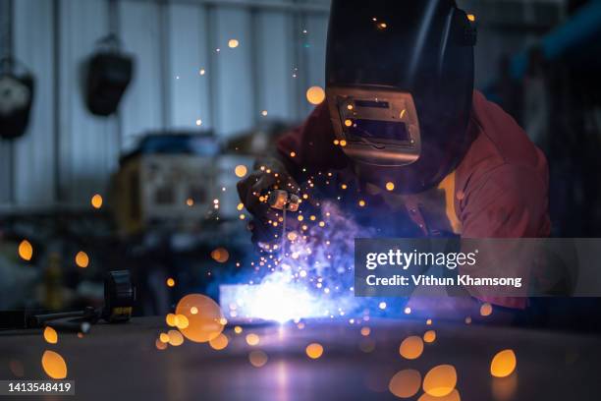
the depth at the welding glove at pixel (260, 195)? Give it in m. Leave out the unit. 1.65
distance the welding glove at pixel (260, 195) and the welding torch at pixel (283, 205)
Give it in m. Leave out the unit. 0.05
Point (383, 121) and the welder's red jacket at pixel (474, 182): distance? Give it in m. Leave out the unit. 0.18
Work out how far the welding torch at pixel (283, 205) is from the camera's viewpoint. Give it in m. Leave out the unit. 1.62
